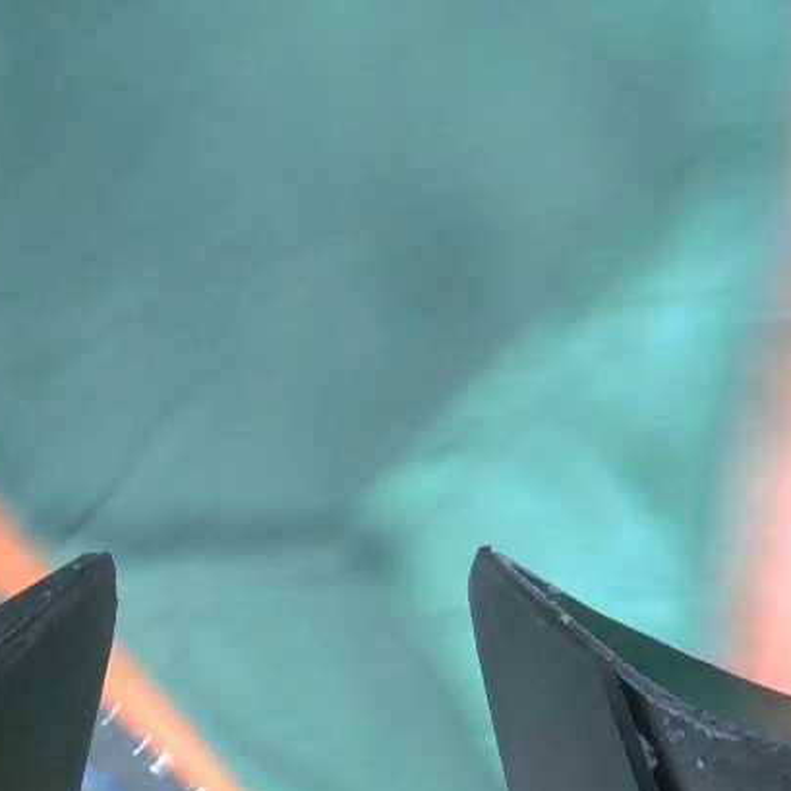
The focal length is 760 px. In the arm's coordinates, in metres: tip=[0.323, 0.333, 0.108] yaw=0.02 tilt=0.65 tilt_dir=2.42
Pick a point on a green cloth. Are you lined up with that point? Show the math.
Green cloth: pixel (296, 298)
Spot straight below the gripper: (448, 413)
Offset right in the image ≈ -0.050 m
Offset up in the image ≈ 0.028 m
Image right, in the arm's axes = (cos(yaw), sin(yaw)) = (cos(0.02), sin(0.02)) = (1.000, 0.020)
Image up, in the arm's axes = (-sin(yaw), cos(yaw)) = (-0.020, 1.000)
Move = offset right × image right + offset up × image up = -0.050 × (1.000, 0.020) + 0.028 × (-0.020, 1.000) = (-0.051, 0.027) m
New position = tip + move = (0.323, 0.333) + (-0.051, 0.027) = (0.272, 0.360) m
Length of the move = √((-0.051)² + 0.027²) = 0.058 m
Lined up (within 0.02 m)? 0.058 ≥ 0.02, so no
